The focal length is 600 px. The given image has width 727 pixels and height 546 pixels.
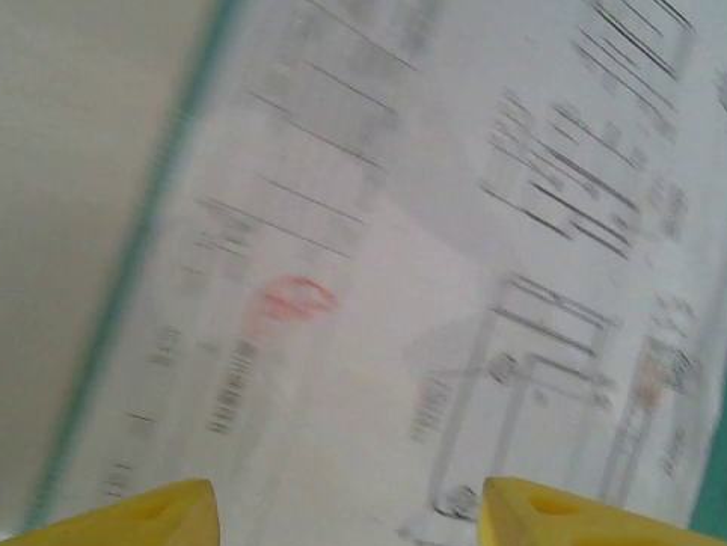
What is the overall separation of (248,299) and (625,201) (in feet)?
0.435

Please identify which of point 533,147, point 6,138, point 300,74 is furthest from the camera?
point 533,147

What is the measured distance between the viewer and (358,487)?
0.515ft

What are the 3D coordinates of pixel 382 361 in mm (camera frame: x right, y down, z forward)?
(5, 24, 159)

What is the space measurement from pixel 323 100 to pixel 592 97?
0.094 meters

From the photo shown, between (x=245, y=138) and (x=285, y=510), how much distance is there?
0.304 ft

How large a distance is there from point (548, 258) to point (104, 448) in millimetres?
135

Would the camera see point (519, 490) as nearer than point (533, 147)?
Yes

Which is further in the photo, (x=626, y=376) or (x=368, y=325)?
(x=626, y=376)

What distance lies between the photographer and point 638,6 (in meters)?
0.201

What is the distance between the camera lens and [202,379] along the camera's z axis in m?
0.137

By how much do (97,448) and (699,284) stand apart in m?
0.207

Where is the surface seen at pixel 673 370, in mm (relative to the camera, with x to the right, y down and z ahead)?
(111, 35, 215)

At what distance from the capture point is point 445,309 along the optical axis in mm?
168

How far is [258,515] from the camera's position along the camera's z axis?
0.472 feet

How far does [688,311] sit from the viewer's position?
0.716 ft

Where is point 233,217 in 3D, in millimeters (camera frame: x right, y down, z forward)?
(-31, -13, 140)

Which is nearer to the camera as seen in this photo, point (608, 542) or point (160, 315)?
point (608, 542)

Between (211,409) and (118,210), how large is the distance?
0.050 m

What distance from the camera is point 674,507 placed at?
218 mm

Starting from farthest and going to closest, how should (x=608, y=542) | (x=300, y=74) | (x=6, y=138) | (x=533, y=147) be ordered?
(x=533, y=147)
(x=300, y=74)
(x=6, y=138)
(x=608, y=542)

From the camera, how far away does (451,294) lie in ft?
0.555

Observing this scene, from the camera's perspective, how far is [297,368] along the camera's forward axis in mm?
148
